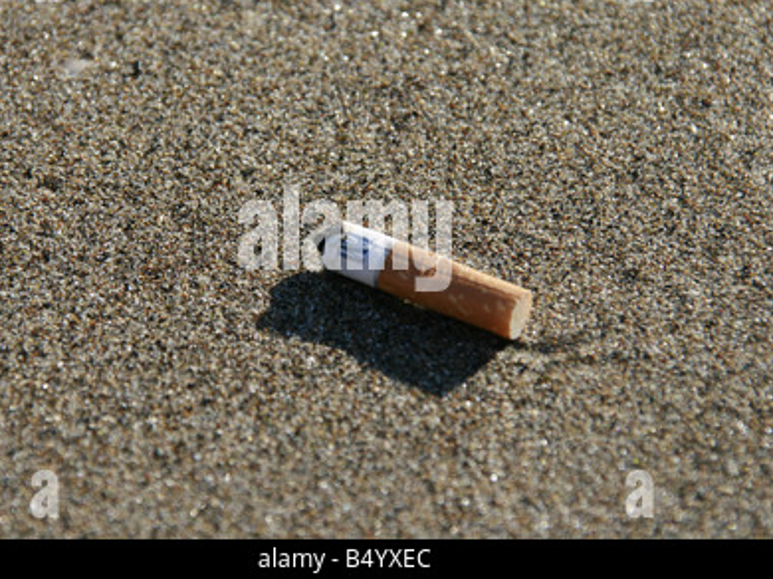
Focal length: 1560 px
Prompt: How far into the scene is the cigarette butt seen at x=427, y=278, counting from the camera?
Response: 24.1 cm.

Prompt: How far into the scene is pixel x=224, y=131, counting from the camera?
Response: 27.4 cm.

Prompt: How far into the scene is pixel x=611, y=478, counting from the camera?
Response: 22.7 cm.

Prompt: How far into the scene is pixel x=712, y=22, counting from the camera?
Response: 29.9 cm.

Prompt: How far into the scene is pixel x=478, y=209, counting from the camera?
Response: 26.2 cm.

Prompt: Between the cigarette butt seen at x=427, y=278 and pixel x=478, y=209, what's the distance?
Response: 2.6 cm.

